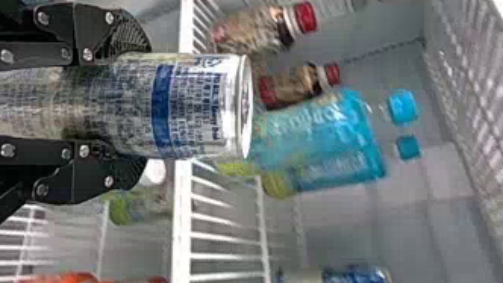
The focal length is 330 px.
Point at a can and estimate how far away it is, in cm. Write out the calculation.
Location: (159, 103)
Edge pixels: (115, 61), (115, 149)
Size in the image = 149 - 61 = 88 px
Physical size: about 4.2 cm
Distance = focal length * physical size / size in the image = 330 * 4.2 / 88 = 15.8 cm
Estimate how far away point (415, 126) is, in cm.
55.9
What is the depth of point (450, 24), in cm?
38.9
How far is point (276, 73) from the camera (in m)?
0.528
